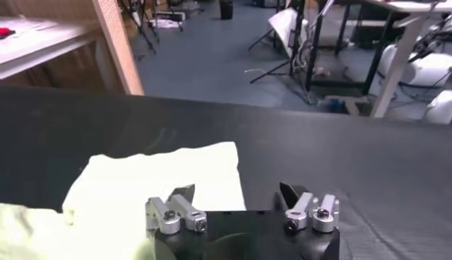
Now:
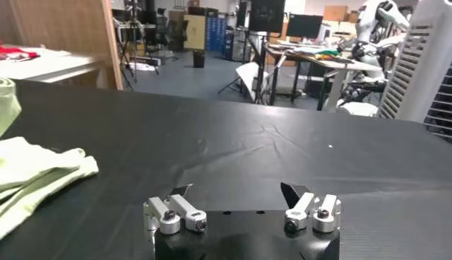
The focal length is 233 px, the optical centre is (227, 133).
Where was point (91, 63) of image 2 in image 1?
[82, 34]
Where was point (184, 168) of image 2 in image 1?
out of view
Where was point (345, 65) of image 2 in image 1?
[431, 6]
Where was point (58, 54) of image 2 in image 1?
[40, 26]
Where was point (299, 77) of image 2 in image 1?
[347, 23]
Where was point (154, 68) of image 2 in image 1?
[177, 25]
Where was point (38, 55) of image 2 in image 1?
[12, 31]
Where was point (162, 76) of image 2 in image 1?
[186, 34]
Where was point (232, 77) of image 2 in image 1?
[265, 29]
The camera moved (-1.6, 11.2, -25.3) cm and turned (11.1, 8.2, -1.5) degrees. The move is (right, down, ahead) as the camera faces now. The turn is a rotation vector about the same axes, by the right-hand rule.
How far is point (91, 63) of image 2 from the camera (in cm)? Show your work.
Same point in image 1: (82, 34)
Lens distortion: small
With the camera's turn undone = (82, 34) rotated by (-11.1, -8.2, 1.5) degrees = (45, 72)
Disparity in x = 45 − 91 = -46 px
Pixels from centre = 45 − 227 = -182 px
Depth = (focal length × move right − pixels from centre × move ahead) / disparity = (233 × (-1.6) − (-182) × (-25.3)) / (-46) = (-372.8 − 4604.6) / (-46) = -4977.4 / (-46) = 108.2 cm
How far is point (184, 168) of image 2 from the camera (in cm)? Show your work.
Same point in image 1: out of view, so can't triangulate
Depth by eye ≈ 33.4 cm
